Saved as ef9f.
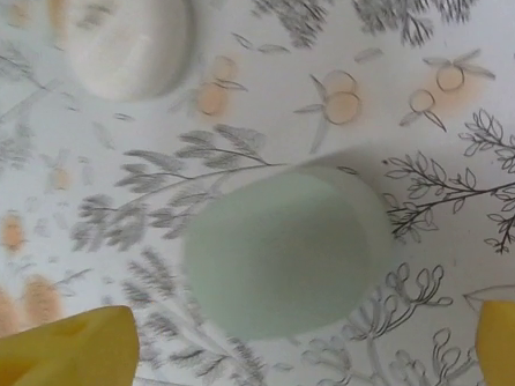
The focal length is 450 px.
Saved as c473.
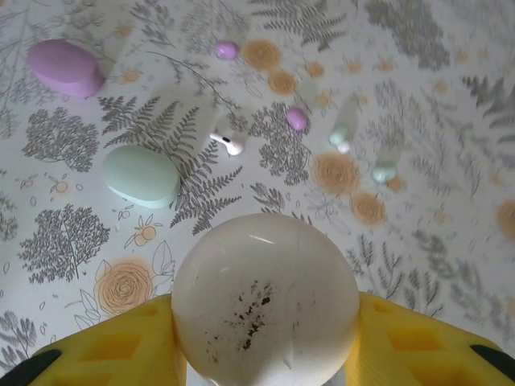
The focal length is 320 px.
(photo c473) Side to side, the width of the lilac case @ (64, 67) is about 4 cm.
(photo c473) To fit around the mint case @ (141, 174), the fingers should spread 4 cm.
